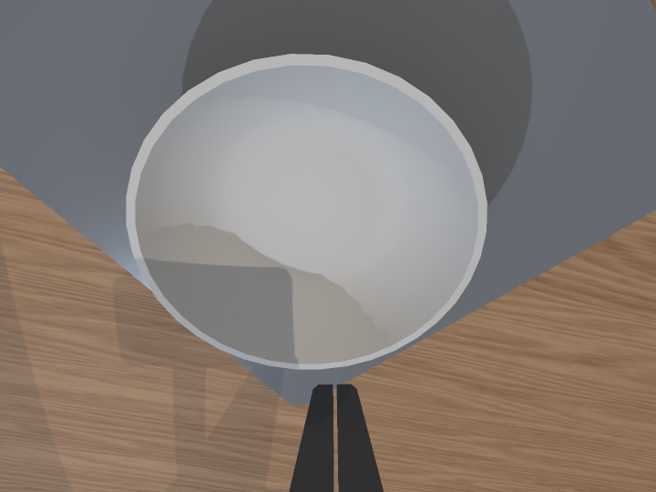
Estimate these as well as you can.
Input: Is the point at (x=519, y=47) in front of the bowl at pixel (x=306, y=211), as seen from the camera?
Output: yes
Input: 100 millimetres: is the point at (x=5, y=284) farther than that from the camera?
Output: yes
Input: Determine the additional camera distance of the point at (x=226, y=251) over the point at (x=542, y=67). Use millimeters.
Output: about 28 millimetres
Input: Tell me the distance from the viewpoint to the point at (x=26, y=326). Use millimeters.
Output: about 225 millimetres
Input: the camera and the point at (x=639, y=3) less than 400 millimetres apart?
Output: yes
